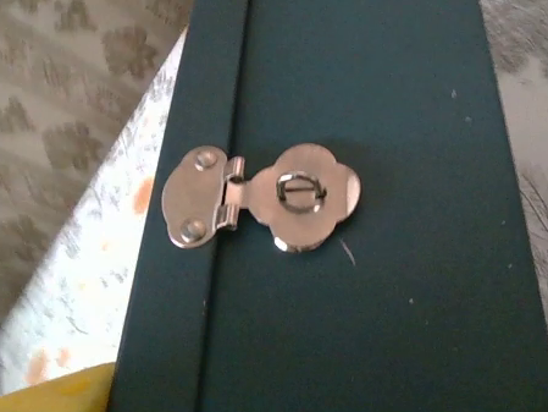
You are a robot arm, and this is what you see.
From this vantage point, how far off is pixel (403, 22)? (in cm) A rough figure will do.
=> 11
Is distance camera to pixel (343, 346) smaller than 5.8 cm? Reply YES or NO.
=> NO
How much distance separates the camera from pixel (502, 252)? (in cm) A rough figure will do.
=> 8
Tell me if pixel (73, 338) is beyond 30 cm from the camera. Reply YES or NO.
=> YES
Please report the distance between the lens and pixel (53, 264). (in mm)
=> 567
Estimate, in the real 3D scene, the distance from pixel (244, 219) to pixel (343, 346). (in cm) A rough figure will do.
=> 3
